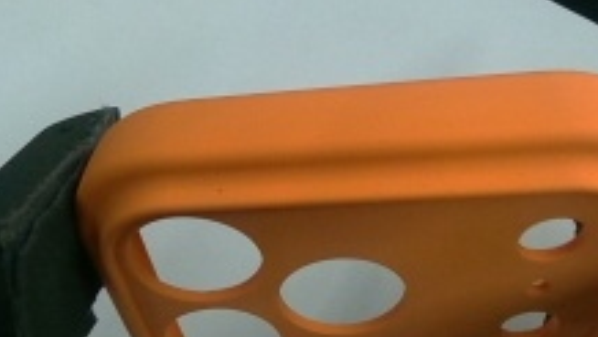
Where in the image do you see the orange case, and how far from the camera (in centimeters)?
(379, 190), 6.5 centimeters

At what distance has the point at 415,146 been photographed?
0.064 meters

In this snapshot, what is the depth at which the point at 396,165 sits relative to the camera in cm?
6.4

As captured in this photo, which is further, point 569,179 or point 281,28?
point 281,28

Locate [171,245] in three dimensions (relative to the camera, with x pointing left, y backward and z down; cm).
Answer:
(5.2, -24.7, 3.1)

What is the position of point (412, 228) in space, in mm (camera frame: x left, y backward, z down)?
(-13, -69, 7)

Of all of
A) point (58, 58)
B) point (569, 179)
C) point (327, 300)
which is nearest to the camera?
point (569, 179)

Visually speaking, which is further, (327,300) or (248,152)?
(327,300)

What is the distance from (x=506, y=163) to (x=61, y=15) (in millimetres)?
287

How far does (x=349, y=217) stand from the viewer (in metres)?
0.068

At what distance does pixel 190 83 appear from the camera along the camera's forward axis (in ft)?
0.969

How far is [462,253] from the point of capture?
2.84 inches

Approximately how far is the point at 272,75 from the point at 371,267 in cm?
11.3

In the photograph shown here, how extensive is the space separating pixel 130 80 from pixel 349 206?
0.794 feet

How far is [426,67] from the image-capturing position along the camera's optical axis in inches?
13.63

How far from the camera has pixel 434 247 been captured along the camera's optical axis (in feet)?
0.235

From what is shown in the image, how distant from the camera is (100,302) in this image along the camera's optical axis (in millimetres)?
227

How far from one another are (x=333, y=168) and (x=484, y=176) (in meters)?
0.016
